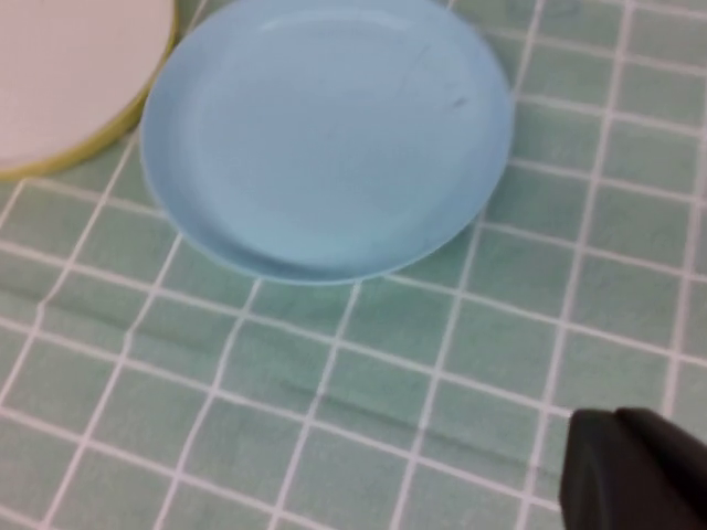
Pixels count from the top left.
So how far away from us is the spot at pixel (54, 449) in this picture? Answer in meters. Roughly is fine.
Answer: About 0.32 meters.
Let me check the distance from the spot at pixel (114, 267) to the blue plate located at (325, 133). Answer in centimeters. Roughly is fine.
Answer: About 13 centimeters.
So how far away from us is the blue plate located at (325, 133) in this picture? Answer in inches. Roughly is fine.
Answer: About 14 inches.
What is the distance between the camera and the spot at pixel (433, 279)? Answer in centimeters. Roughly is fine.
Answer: About 33 centimeters.
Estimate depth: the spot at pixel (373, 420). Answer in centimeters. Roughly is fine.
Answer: About 30 centimeters.
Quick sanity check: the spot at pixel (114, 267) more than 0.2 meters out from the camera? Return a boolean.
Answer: True
